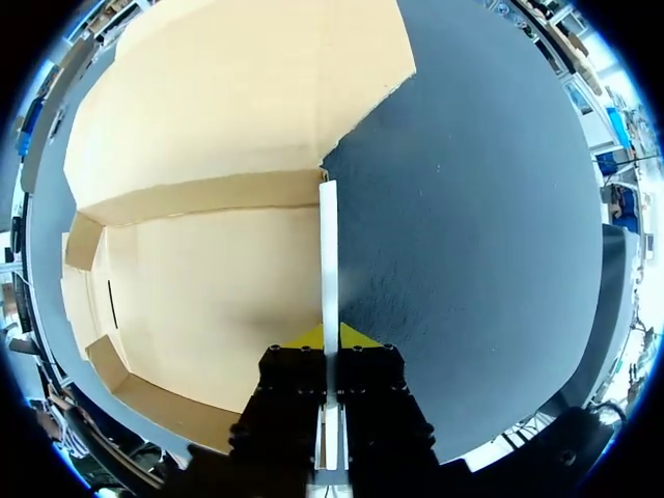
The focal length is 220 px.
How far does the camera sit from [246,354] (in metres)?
0.12

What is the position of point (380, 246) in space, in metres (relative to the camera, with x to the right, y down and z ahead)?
(0.025, -0.002, 0.120)

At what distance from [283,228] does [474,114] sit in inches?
6.54

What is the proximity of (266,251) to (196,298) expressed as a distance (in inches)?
2.16

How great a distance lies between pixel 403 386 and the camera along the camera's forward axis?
62 mm

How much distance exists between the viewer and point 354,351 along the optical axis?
7.9 centimetres

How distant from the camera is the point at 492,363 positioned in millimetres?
127

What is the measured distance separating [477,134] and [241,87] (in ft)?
0.57

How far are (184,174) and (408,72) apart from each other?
0.566 feet

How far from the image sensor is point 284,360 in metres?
0.07

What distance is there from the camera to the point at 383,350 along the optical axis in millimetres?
79

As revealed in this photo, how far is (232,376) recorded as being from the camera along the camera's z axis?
0.388ft

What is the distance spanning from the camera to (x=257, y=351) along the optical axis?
0.12 meters

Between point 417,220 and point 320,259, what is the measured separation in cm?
6.1

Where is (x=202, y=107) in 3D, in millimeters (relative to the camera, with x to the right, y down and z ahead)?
(-92, -100, 108)

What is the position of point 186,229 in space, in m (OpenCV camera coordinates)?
(-0.089, -0.012, 0.109)

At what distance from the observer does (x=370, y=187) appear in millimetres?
118

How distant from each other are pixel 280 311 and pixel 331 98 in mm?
132
